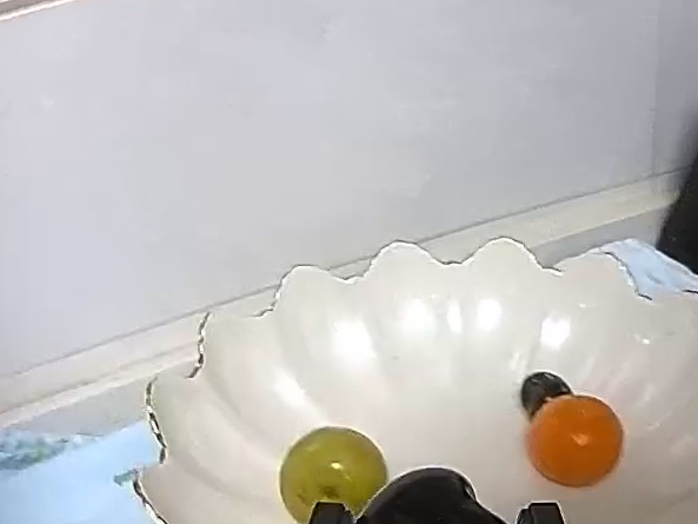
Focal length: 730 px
### Is the small orange at (576, 439) too wide for fingers limited to a 20 millimetres opening?
Yes

### Is it left or right that the small orange at (576, 439) needs to move in order to be horizontally centred in the image?
Left

### To drag the green fruit at (334, 461) across to the white bowl at (419, 353), does it go up or down in the image?
Up

